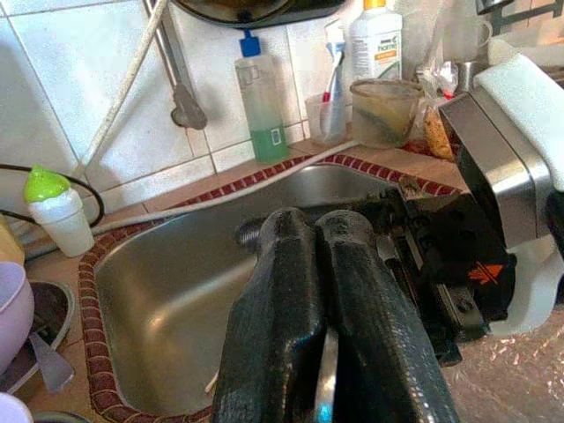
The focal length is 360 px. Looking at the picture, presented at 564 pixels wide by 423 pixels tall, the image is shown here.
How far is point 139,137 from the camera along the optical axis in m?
0.54

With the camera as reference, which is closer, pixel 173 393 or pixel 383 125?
pixel 173 393

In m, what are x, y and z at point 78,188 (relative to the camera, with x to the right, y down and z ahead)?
(-0.298, -0.033, 0.511)

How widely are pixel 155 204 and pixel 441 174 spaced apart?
426 mm

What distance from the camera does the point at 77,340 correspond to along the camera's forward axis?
31.6cm

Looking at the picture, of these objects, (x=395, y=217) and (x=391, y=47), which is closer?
(x=395, y=217)

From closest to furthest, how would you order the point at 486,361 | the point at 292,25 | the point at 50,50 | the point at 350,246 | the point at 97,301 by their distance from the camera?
the point at 350,246 → the point at 486,361 → the point at 97,301 → the point at 50,50 → the point at 292,25

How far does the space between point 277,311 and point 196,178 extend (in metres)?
0.58

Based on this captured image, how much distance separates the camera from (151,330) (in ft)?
1.60

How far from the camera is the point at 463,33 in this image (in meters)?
0.76

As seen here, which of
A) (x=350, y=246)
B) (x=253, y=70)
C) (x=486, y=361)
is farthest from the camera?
(x=253, y=70)

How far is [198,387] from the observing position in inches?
17.01

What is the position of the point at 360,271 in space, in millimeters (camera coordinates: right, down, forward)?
(15, 12, 68)

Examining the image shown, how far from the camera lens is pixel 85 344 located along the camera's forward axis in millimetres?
314

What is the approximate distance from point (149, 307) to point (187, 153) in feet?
0.83

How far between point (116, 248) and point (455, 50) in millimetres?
773

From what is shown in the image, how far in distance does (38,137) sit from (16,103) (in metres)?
0.05

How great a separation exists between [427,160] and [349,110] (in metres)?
0.18

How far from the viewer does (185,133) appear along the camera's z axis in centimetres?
58.0

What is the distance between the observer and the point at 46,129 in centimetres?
47.9

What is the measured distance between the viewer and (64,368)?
0.23 meters

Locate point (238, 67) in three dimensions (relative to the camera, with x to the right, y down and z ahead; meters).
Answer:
(-0.072, -0.228, 0.560)
